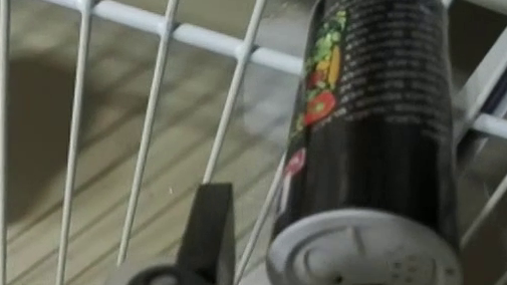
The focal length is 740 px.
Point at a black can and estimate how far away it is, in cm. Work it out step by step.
Position in the image: (372, 129)
Opposite edges: (286, 151), (455, 151)
Size in pixels = 455 - 286 = 169 px
Physical size ≈ 3.8 cm
Distance = focal length * physical size / size in pixels = 740 * 3.8 / 169 = 16.6 cm
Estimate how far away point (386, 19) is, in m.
0.184
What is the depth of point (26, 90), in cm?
55.2
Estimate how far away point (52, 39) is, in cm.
58.9
